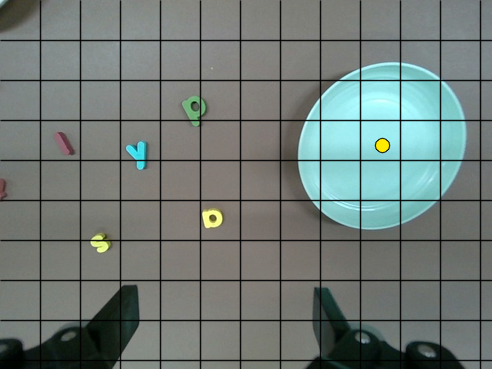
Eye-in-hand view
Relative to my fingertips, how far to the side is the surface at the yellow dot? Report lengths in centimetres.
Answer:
17.9 right
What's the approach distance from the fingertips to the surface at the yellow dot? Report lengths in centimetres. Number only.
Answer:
21.3
